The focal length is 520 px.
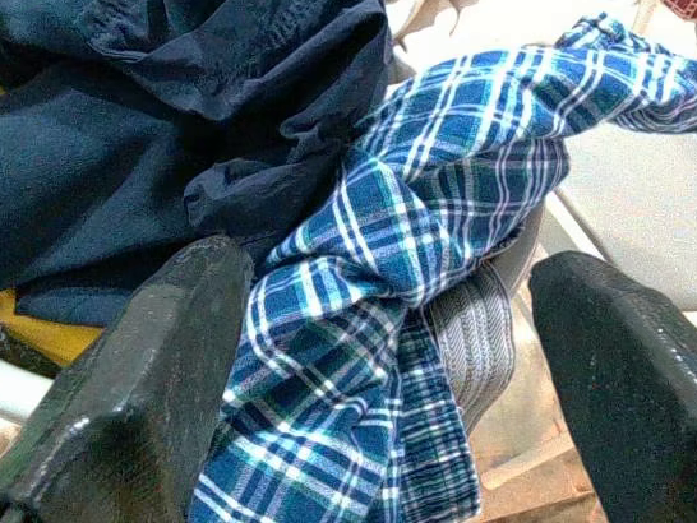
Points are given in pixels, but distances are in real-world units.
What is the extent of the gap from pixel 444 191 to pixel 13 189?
135 millimetres

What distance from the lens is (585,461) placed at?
0.082 meters

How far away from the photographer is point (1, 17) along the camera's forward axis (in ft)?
0.531

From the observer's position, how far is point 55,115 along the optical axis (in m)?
0.168

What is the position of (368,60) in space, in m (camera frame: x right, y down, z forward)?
(0.006, -0.063, 0.159)

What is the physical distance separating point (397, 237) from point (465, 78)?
0.055 metres

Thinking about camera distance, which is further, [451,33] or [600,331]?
[451,33]

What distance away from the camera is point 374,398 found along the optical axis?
6.49 inches

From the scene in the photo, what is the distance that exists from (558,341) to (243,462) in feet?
0.311

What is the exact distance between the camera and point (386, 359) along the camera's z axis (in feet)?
0.558

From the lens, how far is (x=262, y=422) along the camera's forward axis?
15.1 cm

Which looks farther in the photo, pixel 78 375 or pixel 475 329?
pixel 475 329

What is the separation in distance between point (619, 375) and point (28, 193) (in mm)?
168

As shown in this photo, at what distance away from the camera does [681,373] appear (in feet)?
0.207

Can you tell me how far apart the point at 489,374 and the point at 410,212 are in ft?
0.277

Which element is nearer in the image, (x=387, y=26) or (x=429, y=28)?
(x=387, y=26)

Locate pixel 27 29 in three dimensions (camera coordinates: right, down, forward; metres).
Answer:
(-0.101, -0.073, 0.159)

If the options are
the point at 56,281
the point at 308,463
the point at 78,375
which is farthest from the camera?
the point at 56,281

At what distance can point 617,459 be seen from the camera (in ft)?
0.239

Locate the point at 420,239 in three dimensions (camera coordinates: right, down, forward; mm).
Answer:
(22, -7, 154)

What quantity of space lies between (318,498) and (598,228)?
40.7 centimetres

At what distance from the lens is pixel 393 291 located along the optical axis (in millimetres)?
155

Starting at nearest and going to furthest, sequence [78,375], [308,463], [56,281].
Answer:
1. [78,375]
2. [308,463]
3. [56,281]
